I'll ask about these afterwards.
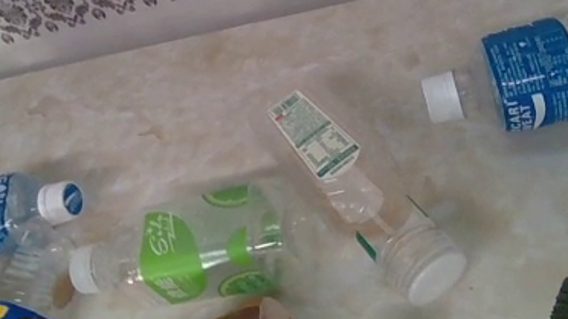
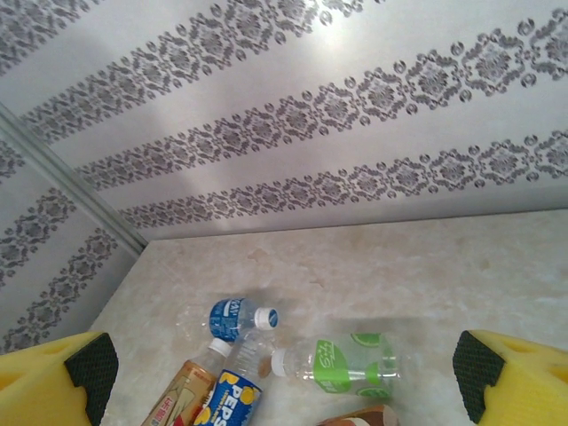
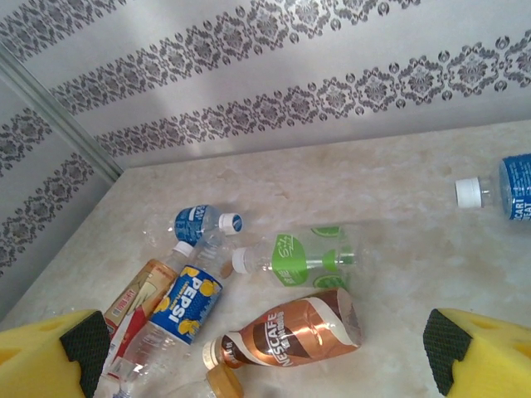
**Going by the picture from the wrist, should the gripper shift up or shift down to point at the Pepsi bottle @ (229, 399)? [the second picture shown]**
Down

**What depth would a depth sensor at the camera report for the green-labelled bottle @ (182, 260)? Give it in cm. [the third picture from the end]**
About 35.5cm

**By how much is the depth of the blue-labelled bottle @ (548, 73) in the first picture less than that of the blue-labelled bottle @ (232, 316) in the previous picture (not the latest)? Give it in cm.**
14.6cm

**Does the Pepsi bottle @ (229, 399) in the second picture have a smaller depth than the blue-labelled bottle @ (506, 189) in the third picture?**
No

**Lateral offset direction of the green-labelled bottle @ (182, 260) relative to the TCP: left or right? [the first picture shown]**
Left

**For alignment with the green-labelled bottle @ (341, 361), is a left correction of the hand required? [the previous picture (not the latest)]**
No

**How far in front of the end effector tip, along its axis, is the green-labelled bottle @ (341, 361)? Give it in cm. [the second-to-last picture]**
About 19.5cm

